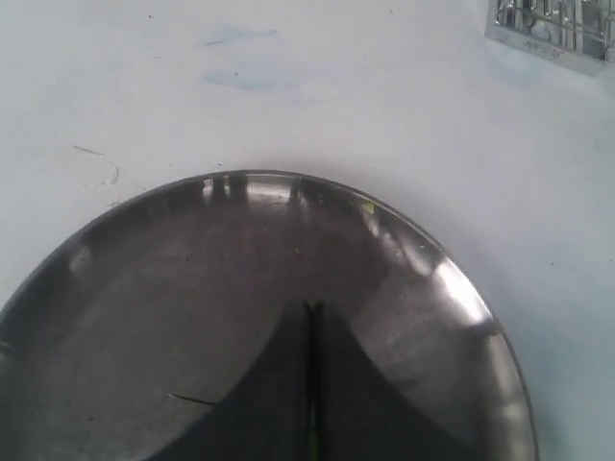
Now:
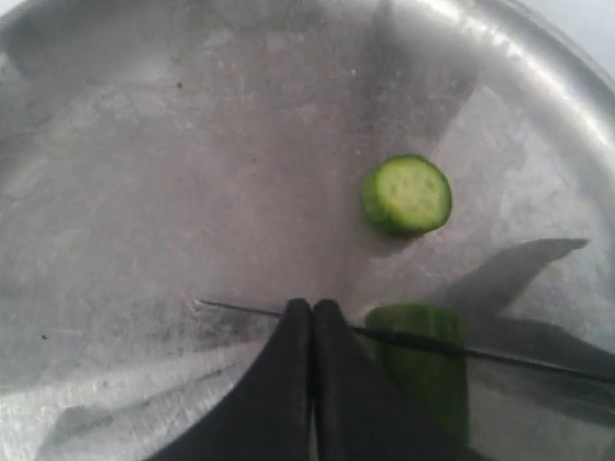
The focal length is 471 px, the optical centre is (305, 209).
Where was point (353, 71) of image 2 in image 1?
[296, 250]
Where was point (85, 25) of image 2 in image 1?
[135, 222]
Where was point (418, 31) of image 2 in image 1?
[340, 226]
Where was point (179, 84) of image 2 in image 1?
[187, 258]
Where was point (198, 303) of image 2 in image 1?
[185, 401]
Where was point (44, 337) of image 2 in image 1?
[88, 419]
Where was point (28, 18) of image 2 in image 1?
[103, 219]
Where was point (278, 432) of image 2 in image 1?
on the gripper
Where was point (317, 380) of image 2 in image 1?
on the gripper
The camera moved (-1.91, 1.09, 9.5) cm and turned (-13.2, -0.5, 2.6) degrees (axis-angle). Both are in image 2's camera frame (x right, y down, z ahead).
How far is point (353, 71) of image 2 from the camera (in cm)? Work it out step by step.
In image 1: (296, 250)
Lens distortion: small
Without the rotation = (296, 250) rotated by (13.2, 0.5, -2.6) degrees = (299, 141)
Parallax in y = 141 - 71 = 70 px
Pixels from centre = 141 - 209 = -68 px
Depth = (focal length * move down - pixels from centre * move ahead) / parallax = (471 * 1.09 - (-68) * 9.5) / 70 = (513.39 - (-646)) / 70 = 1159.39 / 70 = 16.6 cm
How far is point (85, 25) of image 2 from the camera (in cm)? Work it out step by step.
In image 1: (135, 222)
Lens distortion: small
Without the rotation = (135, 222) rotated by (13.2, 0.5, -2.6) degrees = (135, 120)
Parallax in y = 120 - 25 = 95 px
Pixels from centre = 120 - 209 = -89 px
Depth = (focal length * move down - pixels from centre * move ahead) / parallax = (471 * 1.09 - (-89) * 9.5) / 95 = (513.39 - (-845.5)) / 95 = 1358.89 / 95 = 14.3 cm
